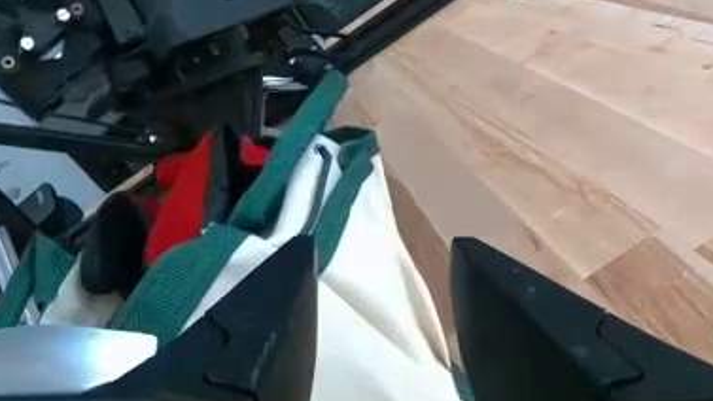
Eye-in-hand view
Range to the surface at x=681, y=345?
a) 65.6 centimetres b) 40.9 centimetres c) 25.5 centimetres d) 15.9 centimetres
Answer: c
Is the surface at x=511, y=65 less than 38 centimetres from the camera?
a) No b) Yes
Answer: a
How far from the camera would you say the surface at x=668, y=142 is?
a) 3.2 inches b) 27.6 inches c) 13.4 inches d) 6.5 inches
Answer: c
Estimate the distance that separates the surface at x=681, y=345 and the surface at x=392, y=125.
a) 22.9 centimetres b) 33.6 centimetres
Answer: b
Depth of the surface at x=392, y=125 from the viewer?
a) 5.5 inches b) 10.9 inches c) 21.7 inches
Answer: c
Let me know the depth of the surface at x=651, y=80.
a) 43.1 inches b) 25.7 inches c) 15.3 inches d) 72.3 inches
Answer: c
